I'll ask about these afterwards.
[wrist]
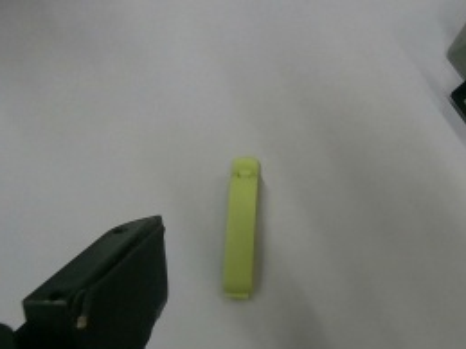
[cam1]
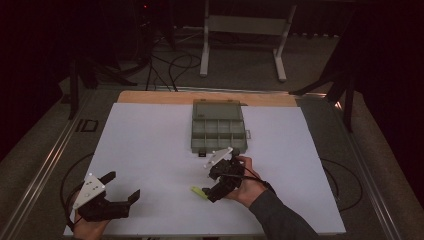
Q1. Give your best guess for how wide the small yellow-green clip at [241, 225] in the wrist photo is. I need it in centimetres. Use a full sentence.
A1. Width-wise, the small yellow-green clip at [241, 225] in the wrist photo comes in at 1.4 centimeters.

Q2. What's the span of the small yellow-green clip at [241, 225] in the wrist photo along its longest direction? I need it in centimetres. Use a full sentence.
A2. In the real world, the longest dimension of the small yellow-green clip at [241, 225] in the wrist photo is about 6.8 centimeters.

